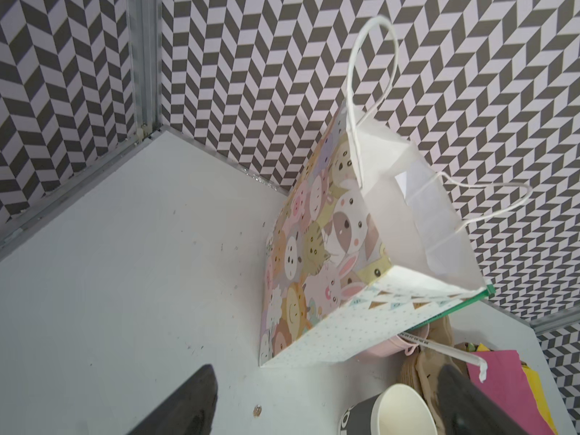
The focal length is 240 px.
Prompt: Distance from camera to the spot at (405, 315): does it exceed 4 inches? Reply YES or NO.
Response: YES.

Prompt: If I'm looking through this camera, how far away is the spot at (210, 168)? Round it.
Response: About 21 inches.

Prompt: The white paper bag seen at (343, 263) and the spot at (405, 315): distance? Round it.
Response: About 3 inches.

Prompt: Given 10 inches, is the white paper bag seen at (343, 263) nearer the camera than that? Reply YES or NO.
Response: YES.

Prompt: Give the 3D distance separating the spot at (326, 30) and the spot at (274, 108). Round it.
Response: About 6 inches.

Prompt: Figure out whether the spot at (136, 402) or the spot at (471, 258) is nearer the camera.
Response: The spot at (471, 258).

Prompt: The spot at (326, 30) nearer to the lens than the spot at (54, 345)? Reply YES or NO.
Response: NO.

Prompt: please estimate depth for the spot at (274, 108)
Round it.
Response: About 19 inches.

